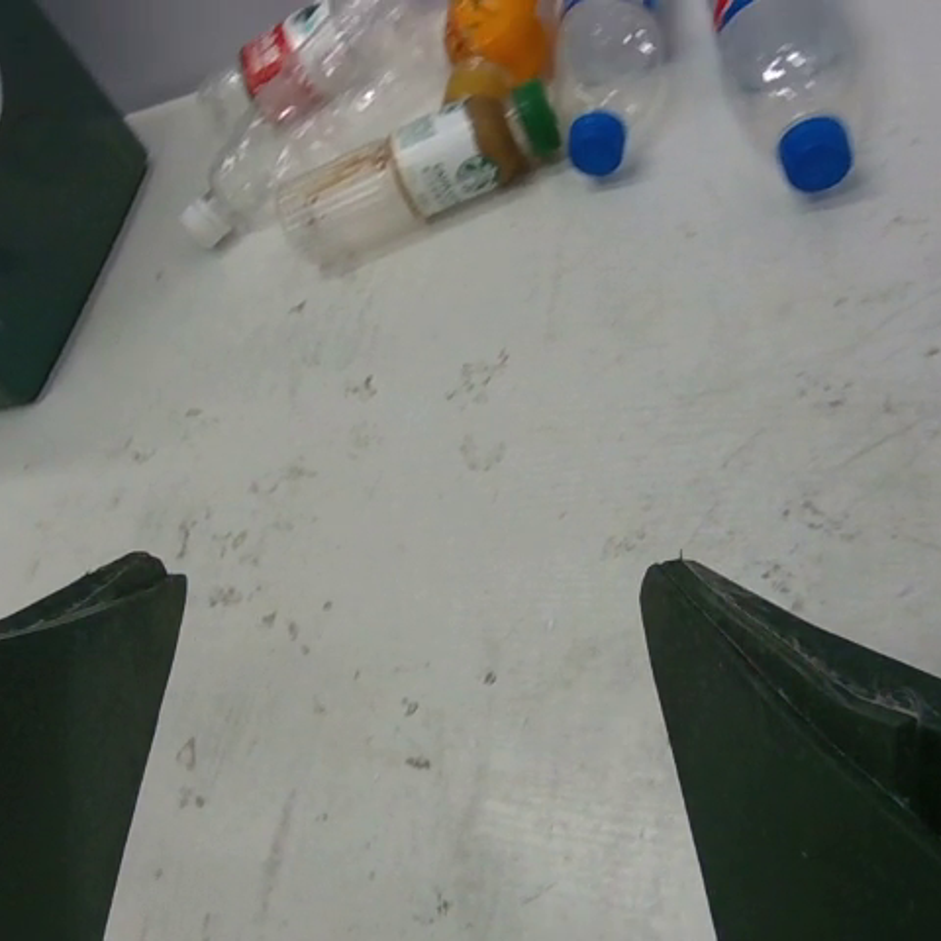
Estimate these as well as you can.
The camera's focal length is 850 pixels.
Tap the green cap @ (532, 108) on its side farthest from the bottle @ (781, 93). Does it scoot left or right as the camera sees it?
right
To measure how far the bottle @ (781, 93) is from the gripper, holding the tape's zero end at the bottle @ (781, 93), which way would the tape run as seen from the camera, left or right?
left
